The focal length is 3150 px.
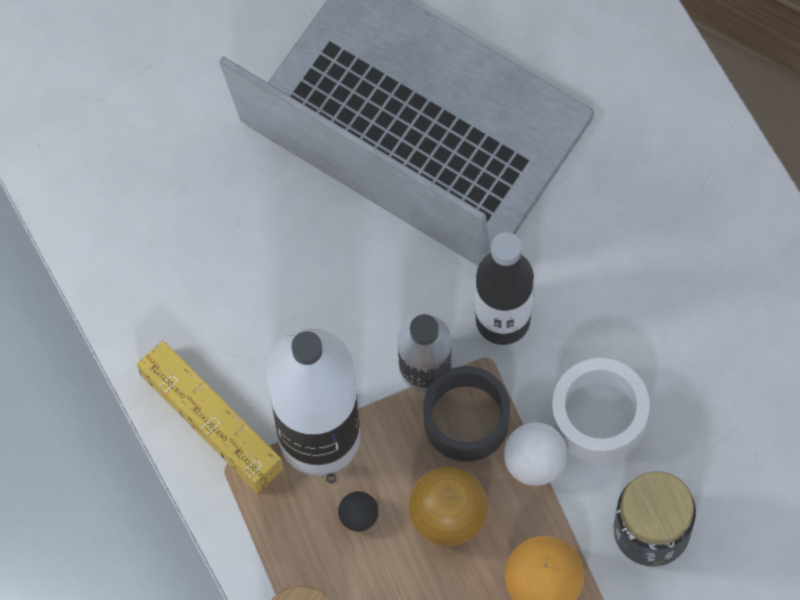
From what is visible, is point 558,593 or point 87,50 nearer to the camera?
point 558,593

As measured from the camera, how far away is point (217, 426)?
10.913 feet

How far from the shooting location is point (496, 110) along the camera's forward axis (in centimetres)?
347.2

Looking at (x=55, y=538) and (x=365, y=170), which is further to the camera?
(x=55, y=538)

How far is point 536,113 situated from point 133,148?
0.446 meters

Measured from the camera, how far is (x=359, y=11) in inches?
138.30

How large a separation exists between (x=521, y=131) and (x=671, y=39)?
20.4cm

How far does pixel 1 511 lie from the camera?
3974 mm

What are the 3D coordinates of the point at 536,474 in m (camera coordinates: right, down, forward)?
(0.143, 0.182, 3.294)

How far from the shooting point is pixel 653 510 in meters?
3.233

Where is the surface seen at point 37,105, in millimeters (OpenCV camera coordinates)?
(-402, -216, 3495)

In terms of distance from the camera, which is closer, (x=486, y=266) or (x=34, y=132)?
(x=486, y=266)

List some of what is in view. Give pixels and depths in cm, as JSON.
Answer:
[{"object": "bottle", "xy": [504, 292], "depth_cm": 325.1}, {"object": "ball", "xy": [535, 454], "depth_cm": 328.7}]

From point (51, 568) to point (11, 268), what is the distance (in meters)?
0.404

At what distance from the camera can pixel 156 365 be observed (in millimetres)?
3349

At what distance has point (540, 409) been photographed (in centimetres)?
337.2

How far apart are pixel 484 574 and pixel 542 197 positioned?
1.407ft

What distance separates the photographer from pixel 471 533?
129.10 inches
